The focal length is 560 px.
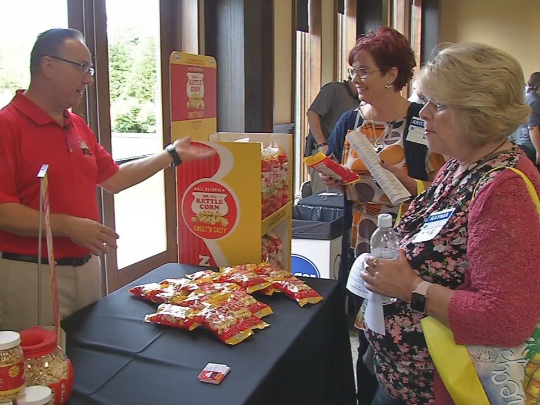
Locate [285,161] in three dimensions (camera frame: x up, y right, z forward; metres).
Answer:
(0.15, 0.06, 2.11)

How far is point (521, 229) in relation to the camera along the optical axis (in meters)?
1.08

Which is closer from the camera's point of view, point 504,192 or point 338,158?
point 504,192

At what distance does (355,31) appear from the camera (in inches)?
274

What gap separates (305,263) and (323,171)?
1.53 meters

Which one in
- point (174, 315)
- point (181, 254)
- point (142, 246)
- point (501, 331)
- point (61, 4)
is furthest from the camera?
point (142, 246)

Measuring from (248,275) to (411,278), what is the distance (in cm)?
61

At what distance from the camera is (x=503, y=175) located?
3.68 ft

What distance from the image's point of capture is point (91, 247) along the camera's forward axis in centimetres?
158

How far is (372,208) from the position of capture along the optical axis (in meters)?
2.16

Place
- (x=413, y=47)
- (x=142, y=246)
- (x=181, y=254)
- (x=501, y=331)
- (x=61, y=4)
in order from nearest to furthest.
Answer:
1. (x=501, y=331)
2. (x=181, y=254)
3. (x=61, y=4)
4. (x=142, y=246)
5. (x=413, y=47)

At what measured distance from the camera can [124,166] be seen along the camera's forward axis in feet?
7.00

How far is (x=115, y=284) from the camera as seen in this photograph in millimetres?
3293

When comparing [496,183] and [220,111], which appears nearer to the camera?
[496,183]

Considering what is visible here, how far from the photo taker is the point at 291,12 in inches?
193

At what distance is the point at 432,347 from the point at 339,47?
5967 mm

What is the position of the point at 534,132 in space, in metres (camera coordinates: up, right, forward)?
(0.74, 2.79, 6.06)

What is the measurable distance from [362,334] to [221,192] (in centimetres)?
73

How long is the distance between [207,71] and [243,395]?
142cm

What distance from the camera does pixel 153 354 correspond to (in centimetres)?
127

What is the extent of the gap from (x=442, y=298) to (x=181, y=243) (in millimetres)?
1077

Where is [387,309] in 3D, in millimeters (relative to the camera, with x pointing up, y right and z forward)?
(-256, 282, 1360)

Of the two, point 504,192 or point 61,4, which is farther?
point 61,4
